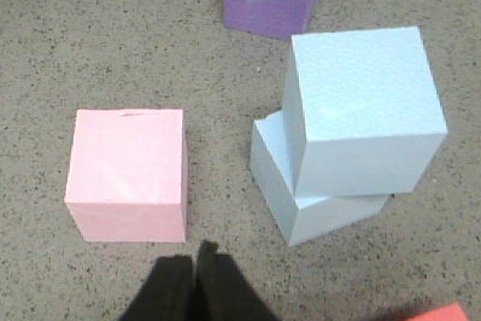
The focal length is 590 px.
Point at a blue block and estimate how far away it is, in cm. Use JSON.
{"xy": [362, 105], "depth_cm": 26.3}
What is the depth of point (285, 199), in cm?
32.7
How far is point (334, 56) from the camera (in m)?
0.277
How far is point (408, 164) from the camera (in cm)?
27.9
